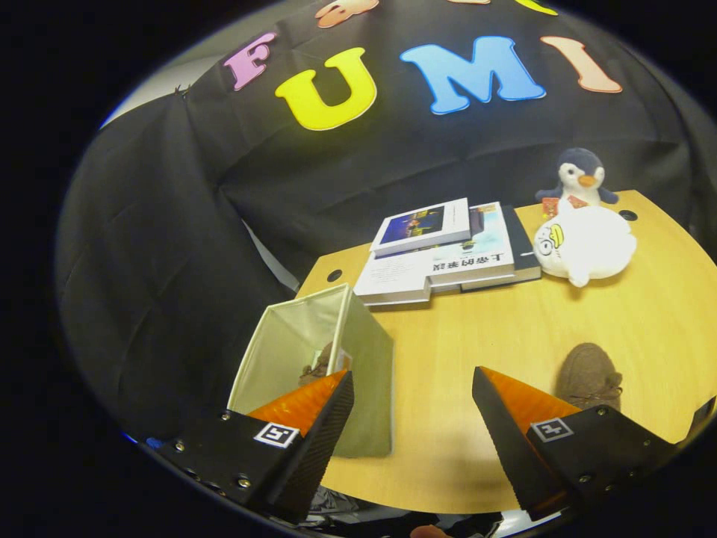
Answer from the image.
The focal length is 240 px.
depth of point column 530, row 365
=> 10.2 inches
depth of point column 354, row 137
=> 25.8 inches
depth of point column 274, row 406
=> 3.8 inches
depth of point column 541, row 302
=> 12.6 inches
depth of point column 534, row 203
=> 23.5 inches
